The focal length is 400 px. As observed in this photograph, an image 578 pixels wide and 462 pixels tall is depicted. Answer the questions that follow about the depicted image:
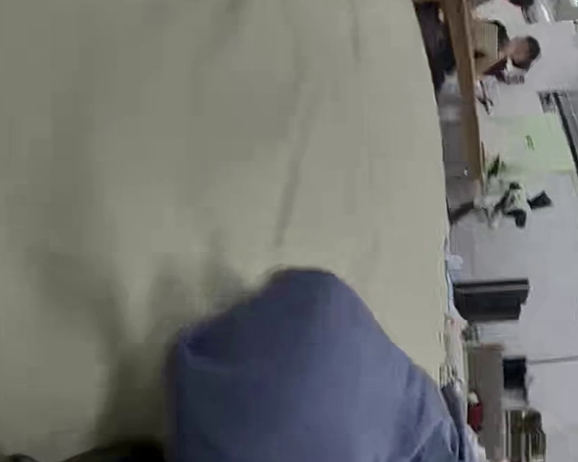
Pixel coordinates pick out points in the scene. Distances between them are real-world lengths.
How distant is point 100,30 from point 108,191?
0.04 m

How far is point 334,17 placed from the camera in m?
0.29

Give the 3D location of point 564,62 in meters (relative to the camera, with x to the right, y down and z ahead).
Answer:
(4.613, -3.052, 5.500)

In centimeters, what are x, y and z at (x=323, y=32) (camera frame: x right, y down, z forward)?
(1.9, -13.8, 26.0)

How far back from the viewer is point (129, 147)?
107 millimetres

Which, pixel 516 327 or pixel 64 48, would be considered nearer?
pixel 64 48

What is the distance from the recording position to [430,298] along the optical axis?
0.66 m

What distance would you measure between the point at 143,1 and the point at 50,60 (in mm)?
41

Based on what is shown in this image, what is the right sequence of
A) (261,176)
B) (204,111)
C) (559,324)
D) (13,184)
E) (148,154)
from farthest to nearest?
(559,324) > (261,176) > (204,111) > (148,154) > (13,184)

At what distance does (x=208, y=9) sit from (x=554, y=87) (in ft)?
26.18

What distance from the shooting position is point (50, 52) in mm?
80

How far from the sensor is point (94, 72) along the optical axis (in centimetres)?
9.3

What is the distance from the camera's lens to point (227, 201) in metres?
0.15

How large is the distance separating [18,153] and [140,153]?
0.04 m

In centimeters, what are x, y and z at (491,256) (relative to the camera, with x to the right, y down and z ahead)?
(313.8, 38.4, 576.1)

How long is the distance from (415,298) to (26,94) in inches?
20.03

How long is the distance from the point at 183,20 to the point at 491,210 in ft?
14.63

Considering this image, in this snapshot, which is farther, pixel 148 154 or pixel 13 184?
pixel 148 154

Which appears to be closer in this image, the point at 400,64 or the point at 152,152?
the point at 152,152

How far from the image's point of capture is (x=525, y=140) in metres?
4.90

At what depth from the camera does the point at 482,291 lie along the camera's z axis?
5502 mm

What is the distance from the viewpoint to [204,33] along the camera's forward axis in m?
0.14

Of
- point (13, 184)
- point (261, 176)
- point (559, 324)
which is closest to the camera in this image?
point (13, 184)
